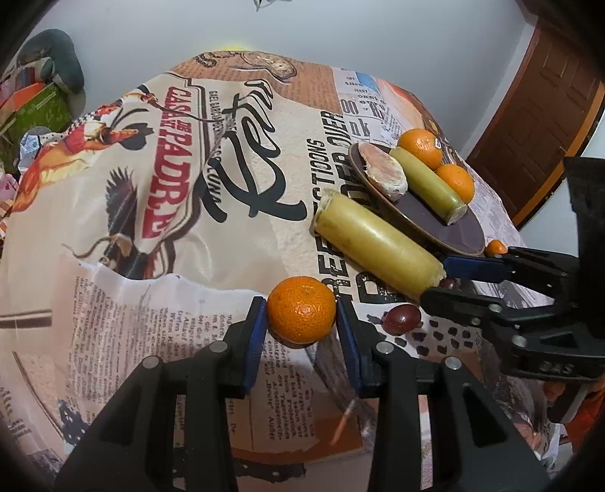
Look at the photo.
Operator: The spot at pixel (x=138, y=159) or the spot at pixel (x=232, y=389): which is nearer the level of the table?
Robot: The spot at pixel (x=138, y=159)
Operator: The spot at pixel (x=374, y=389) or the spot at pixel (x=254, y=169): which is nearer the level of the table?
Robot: The spot at pixel (x=254, y=169)
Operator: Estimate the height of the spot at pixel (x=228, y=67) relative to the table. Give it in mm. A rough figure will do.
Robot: 40 mm
